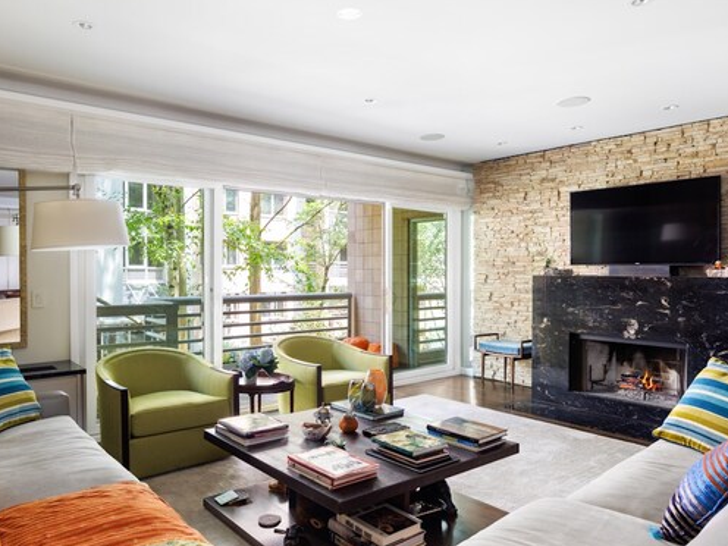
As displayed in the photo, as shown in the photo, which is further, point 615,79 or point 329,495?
point 615,79

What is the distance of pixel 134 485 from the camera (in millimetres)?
2030

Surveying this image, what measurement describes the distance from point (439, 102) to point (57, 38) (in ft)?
8.33

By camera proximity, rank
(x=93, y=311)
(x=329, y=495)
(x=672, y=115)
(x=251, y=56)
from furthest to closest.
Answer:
(x=672, y=115) > (x=93, y=311) > (x=251, y=56) > (x=329, y=495)

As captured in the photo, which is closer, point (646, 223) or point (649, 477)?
point (649, 477)

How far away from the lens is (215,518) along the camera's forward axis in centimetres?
265

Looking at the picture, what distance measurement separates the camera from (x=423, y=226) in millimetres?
6416

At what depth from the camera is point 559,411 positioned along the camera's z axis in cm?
493

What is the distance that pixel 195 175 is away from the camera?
4.27m

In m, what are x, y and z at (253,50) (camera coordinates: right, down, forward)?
(-0.63, -1.26, 3.18)

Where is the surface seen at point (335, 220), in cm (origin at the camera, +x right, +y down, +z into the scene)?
(-40, -72, 772)

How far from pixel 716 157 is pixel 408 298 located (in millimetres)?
3115

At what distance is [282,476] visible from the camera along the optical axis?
88.4 inches

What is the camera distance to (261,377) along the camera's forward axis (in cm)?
392

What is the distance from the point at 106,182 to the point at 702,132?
4.76m

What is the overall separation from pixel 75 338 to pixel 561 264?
4416 mm

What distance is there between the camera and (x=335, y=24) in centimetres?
287

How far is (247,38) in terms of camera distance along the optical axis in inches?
119

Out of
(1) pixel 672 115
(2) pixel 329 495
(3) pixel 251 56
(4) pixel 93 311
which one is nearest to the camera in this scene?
(2) pixel 329 495

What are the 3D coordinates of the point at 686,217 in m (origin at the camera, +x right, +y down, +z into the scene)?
(2.63, -0.45, 4.72)

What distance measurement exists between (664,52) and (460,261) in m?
3.55

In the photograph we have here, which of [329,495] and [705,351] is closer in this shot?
[329,495]

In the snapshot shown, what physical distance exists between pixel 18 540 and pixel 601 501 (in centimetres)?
190
